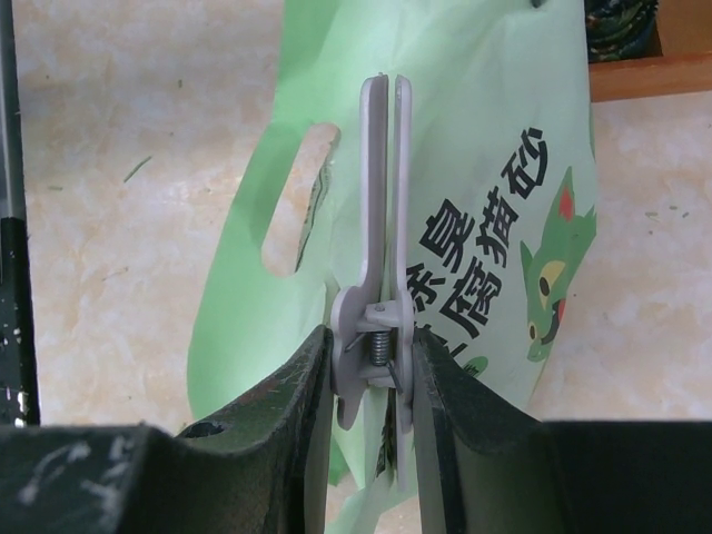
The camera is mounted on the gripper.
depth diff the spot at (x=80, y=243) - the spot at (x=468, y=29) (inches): 7
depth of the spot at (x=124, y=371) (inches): 13
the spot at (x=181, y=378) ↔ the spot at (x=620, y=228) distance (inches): 13
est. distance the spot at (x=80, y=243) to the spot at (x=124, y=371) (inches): 4
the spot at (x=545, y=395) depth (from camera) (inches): 13
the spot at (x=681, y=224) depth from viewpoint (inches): 13
